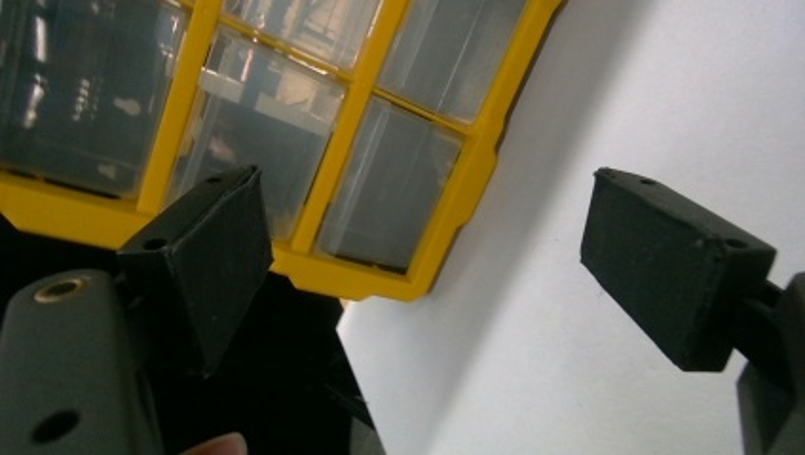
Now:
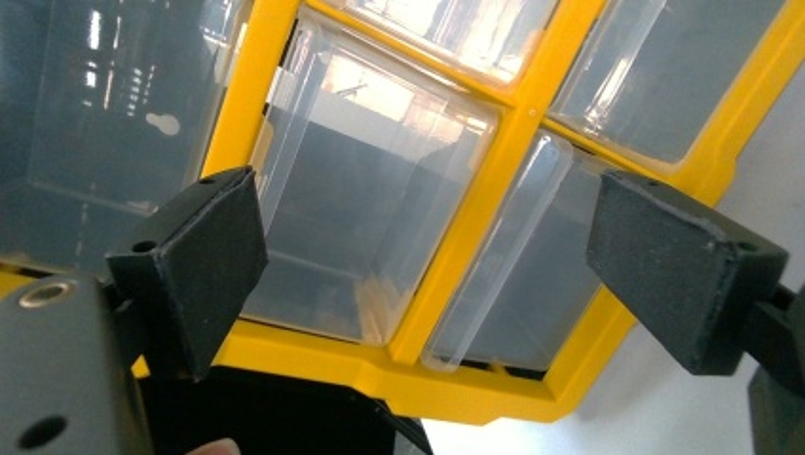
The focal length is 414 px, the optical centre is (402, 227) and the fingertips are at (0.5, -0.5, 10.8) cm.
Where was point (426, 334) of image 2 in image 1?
[313, 230]
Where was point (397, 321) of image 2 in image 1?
[294, 223]
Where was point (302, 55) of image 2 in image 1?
[219, 56]
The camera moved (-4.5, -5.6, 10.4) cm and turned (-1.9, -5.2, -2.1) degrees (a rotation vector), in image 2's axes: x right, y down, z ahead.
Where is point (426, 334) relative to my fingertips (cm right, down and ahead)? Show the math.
Same point in image 1: (313, 230)
Lens distortion: small
Corrected for the turn = (313, 230) rotated by (1.9, 5.2, 2.1) degrees = (352, 214)
Shift in y = 214 - 334 = -120 px
Pixels from centre = 214 - 227 = -13 px
Depth = (focal length · move down - pixels from centre · move ahead) / shift = (414 · (-5.6) - (-13) · 10.4) / (-120) = (-2318.4 - (-135.2)) / (-120) = -2183.2 / (-120) = 18.2 cm
Right of the camera = (x - centre x) · depth / focal length = (426 - 402) · 18.2 / 414 = 1.1 cm
Down from the camera = (y - centre y) · depth / focal length = (334 - 227) · 18.2 / 414 = 4.7 cm
Offset = (right, down, depth) - fingertips = (1.1, 4.7, 18.2) - (0.5, -0.5, 10.8) = (0.6, 5.2, 7.4) cm
Is that point where the fingertips would close? no
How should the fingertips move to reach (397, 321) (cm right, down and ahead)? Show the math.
Same point in image 1: (294, 223)
Lens distortion: small
Corrected for the turn = (294, 223) rotated by (1.9, 5.2, 2.1) degrees = (334, 206)
Shift in y = 206 - 321 = -115 px
Pixels from centre = 206 - 227 = -21 px
Depth = (focal length · move down - pixels from centre · move ahead) / shift = (414 · (-5.6) - (-21) · 10.4) / (-115) = (-2318.4 - (-218.4)) / (-115) = -2100 / (-115) = 18.3 cm
Right of the camera = (x - centre x) · depth / focal length = (397 - 402) · 18.3 / 414 = -0.2 cm
Down from the camera = (y - centre y) · depth / focal length = (321 - 227) · 18.3 / 414 = 4.2 cm
Offset = (right, down, depth) - fingertips = (-0.2, 4.2, 18.3) - (0.5, -0.5, 10.8) = (-0.7, 4.7, 7.5) cm
Is that point where the fingertips would close? no
